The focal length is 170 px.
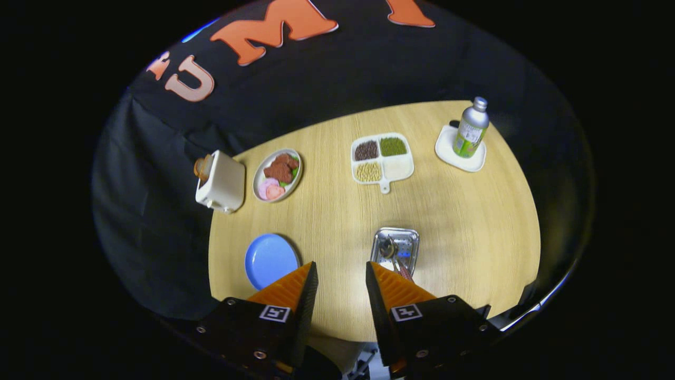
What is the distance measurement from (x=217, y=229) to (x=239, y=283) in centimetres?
28.8

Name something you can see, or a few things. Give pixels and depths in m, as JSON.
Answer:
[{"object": "holder", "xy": [395, 251], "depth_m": 0.313}]

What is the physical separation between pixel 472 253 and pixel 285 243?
43.9 centimetres

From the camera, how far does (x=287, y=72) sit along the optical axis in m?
0.397

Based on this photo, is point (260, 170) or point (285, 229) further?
point (260, 170)

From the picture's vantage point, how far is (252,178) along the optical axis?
0.602 meters

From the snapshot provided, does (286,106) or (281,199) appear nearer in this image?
(281,199)

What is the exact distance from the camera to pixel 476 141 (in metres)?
0.262

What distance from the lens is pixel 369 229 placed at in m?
0.367

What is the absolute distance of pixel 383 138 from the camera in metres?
0.456

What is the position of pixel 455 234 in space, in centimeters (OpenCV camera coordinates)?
(23.3, 8.8, 29.2)

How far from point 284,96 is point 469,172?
0.651 m

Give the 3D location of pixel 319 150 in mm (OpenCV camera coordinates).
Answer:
(-69, -168, 528)

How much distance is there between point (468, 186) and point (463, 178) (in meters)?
0.025

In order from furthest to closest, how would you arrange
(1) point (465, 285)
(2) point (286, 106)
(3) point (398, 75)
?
(2) point (286, 106), (3) point (398, 75), (1) point (465, 285)

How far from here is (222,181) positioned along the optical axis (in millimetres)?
493

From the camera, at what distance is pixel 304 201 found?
46.5 centimetres

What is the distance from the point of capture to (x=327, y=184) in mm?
459
